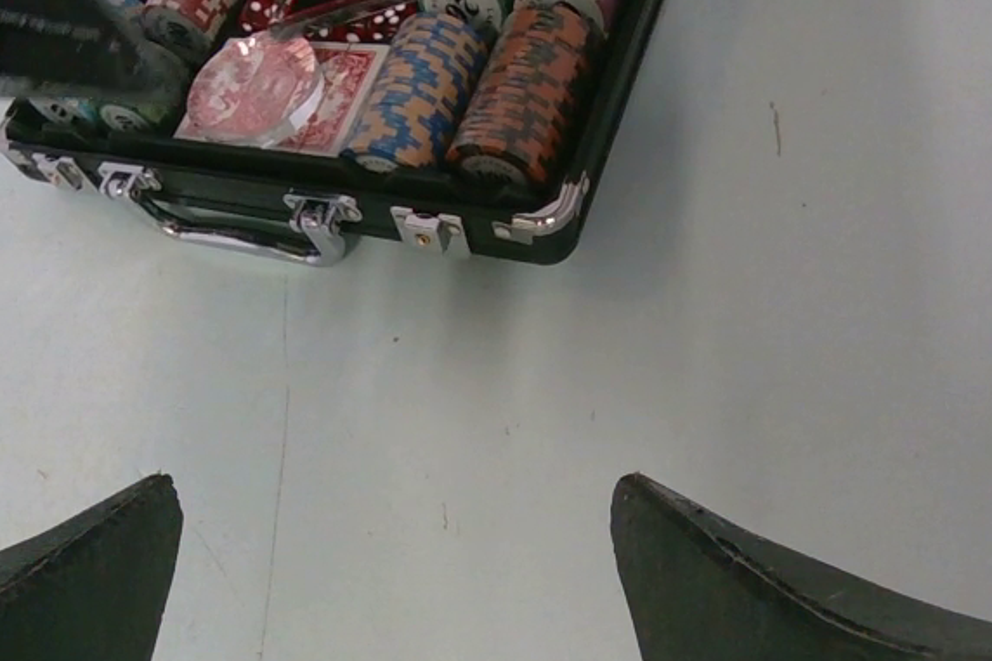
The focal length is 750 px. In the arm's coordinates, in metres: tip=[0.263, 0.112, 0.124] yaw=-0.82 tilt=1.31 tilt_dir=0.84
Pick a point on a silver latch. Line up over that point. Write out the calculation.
Silver latch: pixel (432, 233)
Where the gripper would land: (511, 589)
Gap right in the picture ~ -0.013 m
Gap up in the picture ~ 0.120 m
Picture right, in the arm's axes = (cos(yaw), sin(yaw)) = (cos(-0.82), sin(-0.82)) = (0.682, -0.731)
Picture up, in the arm's axes = (-sin(yaw), cos(yaw)) = (0.731, 0.682)
Move = gap right * picture right + gap up * picture up = -0.013 * (0.682, -0.731) + 0.120 * (0.731, 0.682) = (0.079, 0.091) m
Target = tip + move = (0.263, 0.112) + (0.079, 0.091) = (0.342, 0.203) m
Length of the move = sqrt(0.079**2 + 0.091**2) = 0.121 m
Lined up before the move (within 0.02 m)? 0.121 >= 0.02, so no
